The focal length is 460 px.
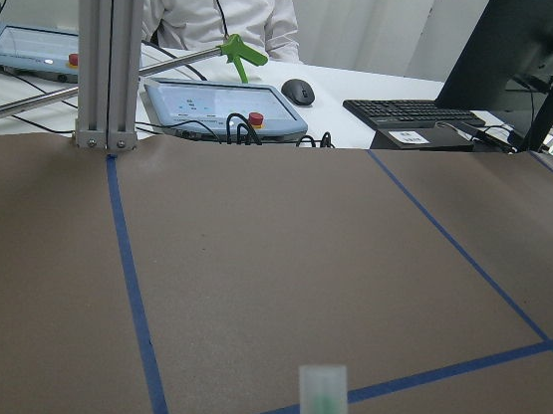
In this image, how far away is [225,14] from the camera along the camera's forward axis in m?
1.480

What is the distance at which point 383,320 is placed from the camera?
1.456 ft

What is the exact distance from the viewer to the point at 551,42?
950 millimetres

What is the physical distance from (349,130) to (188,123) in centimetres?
40.4

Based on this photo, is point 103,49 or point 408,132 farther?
point 408,132

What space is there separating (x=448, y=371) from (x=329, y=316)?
0.117 metres

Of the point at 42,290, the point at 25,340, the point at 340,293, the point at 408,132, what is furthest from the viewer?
the point at 408,132

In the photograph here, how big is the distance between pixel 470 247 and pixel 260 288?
1.005 feet

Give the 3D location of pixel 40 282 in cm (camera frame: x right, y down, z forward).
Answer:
(-19.5, 6.2, 38.9)

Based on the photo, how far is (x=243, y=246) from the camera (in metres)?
0.485

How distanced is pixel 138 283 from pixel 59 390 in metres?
0.113

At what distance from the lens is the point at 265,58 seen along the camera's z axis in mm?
1189

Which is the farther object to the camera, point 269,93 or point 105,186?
point 269,93

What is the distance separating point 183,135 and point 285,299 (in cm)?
48.6

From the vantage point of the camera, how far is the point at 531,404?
0.401 m

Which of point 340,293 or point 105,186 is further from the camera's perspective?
point 105,186

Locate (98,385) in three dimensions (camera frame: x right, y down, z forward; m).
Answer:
(-0.125, 0.126, 0.327)

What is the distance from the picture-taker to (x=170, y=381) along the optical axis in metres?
0.342

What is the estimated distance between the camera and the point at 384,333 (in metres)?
0.431

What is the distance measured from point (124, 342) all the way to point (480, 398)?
303 mm

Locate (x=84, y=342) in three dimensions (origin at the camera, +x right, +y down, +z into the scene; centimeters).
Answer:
(-14.5, 10.3, 35.2)

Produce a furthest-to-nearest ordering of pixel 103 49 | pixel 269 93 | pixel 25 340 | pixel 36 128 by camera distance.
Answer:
pixel 269 93, pixel 36 128, pixel 103 49, pixel 25 340

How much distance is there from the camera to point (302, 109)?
111.0 cm
